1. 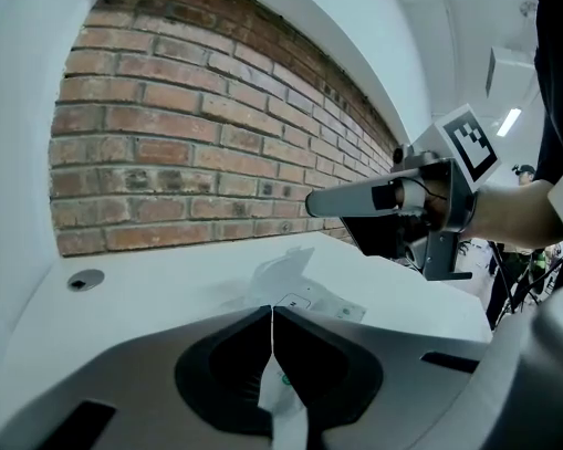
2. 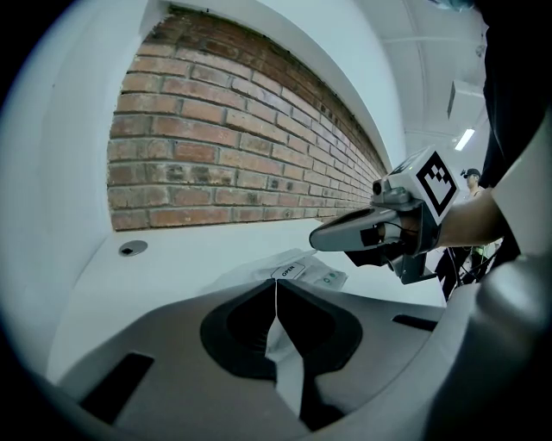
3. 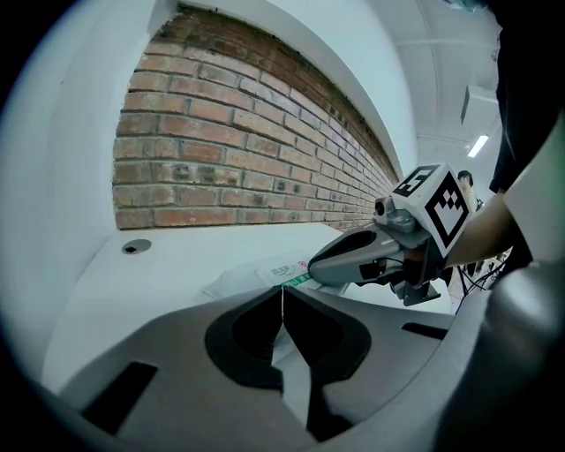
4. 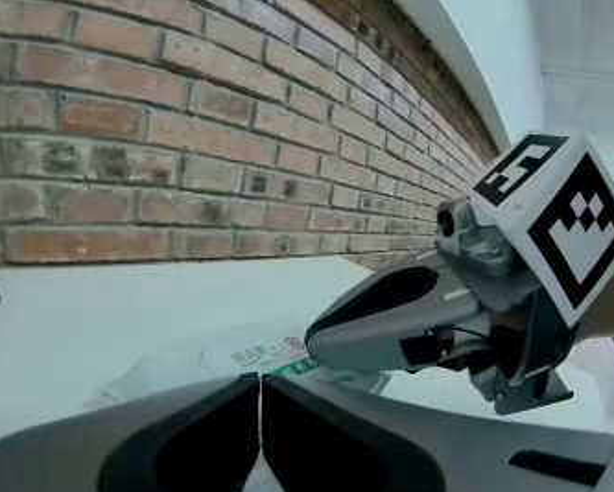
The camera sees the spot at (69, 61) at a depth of 0.233 m.
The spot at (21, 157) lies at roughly 0.229 m from the camera.
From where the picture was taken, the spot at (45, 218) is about 0.271 m away.
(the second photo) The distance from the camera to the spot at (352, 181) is 0.926 m.
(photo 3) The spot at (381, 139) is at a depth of 0.810 m.
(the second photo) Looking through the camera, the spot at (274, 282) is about 0.100 m away.
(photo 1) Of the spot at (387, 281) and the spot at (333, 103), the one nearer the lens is the spot at (387, 281).
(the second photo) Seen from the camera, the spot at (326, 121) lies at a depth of 0.552 m.
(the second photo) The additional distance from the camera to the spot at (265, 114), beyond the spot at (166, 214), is 0.077 m.
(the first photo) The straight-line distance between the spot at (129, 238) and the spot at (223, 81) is 0.415 m.
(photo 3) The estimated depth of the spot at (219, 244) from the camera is 0.310 m.
